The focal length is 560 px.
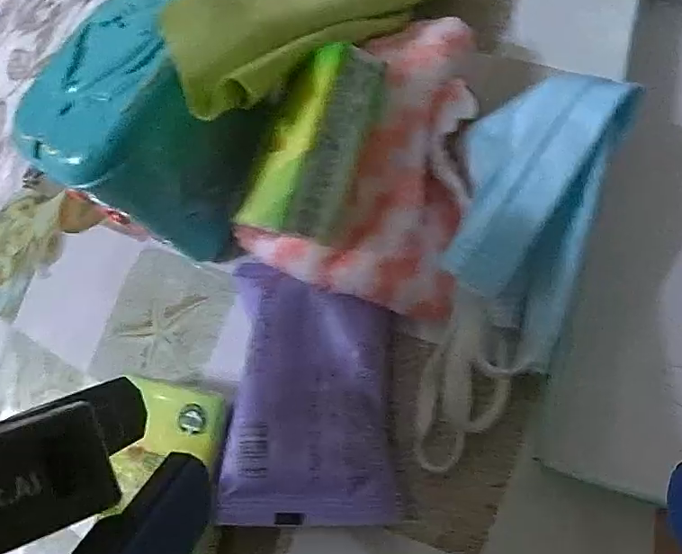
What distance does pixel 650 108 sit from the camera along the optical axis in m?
0.195

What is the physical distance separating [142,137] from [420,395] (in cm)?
12.5

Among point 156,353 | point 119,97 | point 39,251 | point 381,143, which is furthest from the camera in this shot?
point 39,251

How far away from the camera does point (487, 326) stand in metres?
0.162

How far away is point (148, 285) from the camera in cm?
23.9

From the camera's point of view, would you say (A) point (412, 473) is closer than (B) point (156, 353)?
Yes

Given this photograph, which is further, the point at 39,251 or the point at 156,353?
the point at 39,251

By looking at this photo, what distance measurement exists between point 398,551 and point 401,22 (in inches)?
8.09

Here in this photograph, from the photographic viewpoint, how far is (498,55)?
23.0 cm

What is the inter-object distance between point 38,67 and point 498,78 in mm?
336

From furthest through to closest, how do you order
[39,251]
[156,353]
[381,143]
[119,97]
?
[39,251], [156,353], [381,143], [119,97]

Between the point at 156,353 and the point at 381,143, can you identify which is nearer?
the point at 381,143

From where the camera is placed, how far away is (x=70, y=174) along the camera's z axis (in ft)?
0.530

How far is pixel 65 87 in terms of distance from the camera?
0.172 meters

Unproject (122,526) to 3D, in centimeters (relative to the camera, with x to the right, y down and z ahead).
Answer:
(-3.8, 4.1, 8.2)

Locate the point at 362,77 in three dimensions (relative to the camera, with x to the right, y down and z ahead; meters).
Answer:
(0.005, -0.063, 0.168)

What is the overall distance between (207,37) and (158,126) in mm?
32

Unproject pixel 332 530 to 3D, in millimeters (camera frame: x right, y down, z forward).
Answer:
(-5, 86, 176)

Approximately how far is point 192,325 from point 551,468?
0.150 metres

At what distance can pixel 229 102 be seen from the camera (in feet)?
0.524

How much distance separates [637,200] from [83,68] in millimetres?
208

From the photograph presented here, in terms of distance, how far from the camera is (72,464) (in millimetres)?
91

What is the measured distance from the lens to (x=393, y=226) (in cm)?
18.0
